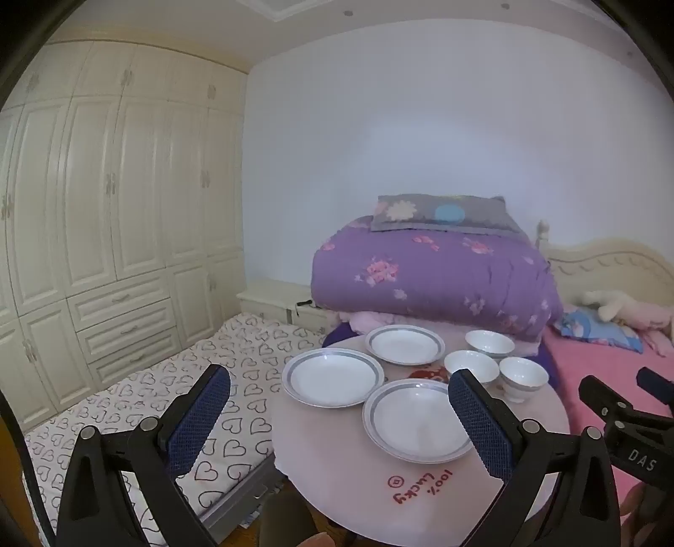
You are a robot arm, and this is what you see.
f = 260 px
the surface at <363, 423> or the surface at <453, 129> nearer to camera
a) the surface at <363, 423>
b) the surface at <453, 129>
a) the surface at <363, 423>
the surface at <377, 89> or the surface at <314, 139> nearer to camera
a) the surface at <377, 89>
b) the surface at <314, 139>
a) the surface at <377, 89>
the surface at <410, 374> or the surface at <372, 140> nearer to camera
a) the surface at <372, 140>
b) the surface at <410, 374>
b) the surface at <410, 374>
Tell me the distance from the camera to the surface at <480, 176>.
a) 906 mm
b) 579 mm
a) 906 mm
